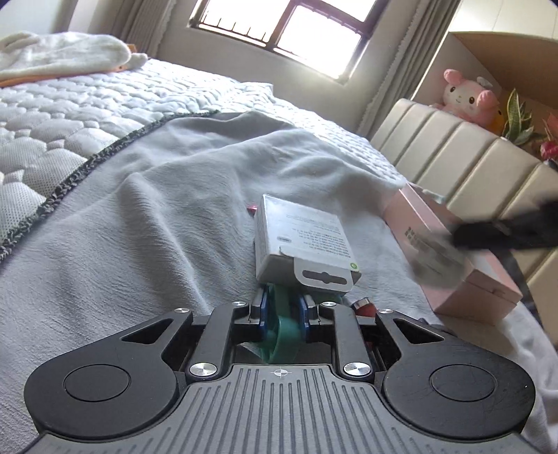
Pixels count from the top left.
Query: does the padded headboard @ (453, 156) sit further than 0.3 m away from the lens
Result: yes
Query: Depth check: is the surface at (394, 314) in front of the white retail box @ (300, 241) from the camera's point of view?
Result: yes
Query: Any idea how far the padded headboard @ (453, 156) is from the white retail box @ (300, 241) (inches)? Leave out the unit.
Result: 33
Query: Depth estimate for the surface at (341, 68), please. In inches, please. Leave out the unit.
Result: 73
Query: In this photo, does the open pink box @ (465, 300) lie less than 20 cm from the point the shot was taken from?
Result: no
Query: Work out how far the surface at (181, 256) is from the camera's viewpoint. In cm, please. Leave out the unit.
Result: 15
